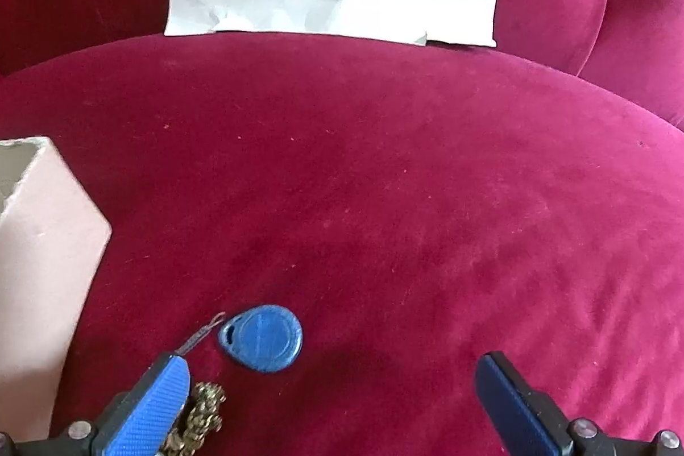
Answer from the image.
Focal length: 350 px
Q: Need depth of the cushion located at (455, 200) from the camera.
1. 2.0 cm
2. 4.1 cm
3. 16.8 cm
4. 8.3 cm
A: 3. 16.8 cm
Q: What's the actual width across the blue fob located at (264, 340)?
1. 3.1 cm
2. 5.1 cm
A: 1. 3.1 cm
